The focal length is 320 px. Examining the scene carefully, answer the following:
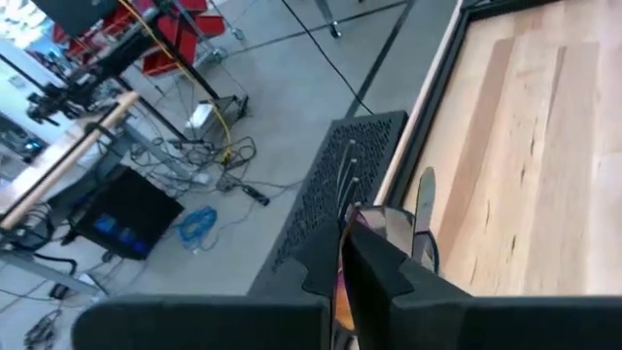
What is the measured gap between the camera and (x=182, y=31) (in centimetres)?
343.0

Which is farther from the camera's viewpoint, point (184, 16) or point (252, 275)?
point (184, 16)

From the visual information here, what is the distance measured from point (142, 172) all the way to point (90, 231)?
53.0cm

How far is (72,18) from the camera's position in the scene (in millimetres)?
1990

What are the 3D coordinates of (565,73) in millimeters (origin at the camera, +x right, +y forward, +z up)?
(333, 412, 139)

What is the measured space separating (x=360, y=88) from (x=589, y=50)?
5.749ft

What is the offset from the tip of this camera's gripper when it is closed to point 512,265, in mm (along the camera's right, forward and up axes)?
(184, 194, -66)

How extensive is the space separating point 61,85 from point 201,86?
1.013m

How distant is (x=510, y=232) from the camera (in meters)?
0.324

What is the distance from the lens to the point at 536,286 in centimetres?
28.4

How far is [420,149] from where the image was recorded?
0.451 meters

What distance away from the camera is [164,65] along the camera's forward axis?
144.95 inches

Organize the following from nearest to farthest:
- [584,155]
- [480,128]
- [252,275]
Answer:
[584,155], [480,128], [252,275]

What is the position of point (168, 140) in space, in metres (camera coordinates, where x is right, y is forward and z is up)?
(-1.272, 2.753, 0.334)

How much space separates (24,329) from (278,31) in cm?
357.0

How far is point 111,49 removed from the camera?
7.012 feet

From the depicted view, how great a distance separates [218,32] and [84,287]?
3.043 metres

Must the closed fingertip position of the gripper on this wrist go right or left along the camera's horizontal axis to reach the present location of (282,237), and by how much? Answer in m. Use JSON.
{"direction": "left", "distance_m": 0.088}

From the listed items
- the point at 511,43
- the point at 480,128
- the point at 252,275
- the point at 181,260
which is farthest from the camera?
the point at 181,260

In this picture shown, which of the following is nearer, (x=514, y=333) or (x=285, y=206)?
(x=514, y=333)

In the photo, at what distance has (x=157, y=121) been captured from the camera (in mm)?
2702

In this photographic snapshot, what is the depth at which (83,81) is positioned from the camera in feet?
6.809

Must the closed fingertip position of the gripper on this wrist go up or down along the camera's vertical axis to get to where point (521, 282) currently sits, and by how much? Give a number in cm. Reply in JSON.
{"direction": "down", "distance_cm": 7.8}

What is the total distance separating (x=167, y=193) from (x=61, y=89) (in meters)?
0.944

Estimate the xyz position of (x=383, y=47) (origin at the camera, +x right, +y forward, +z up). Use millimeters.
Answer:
(513, 2305, 965)

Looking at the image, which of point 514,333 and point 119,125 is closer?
point 514,333

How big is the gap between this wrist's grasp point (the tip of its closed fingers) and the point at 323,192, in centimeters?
70.2
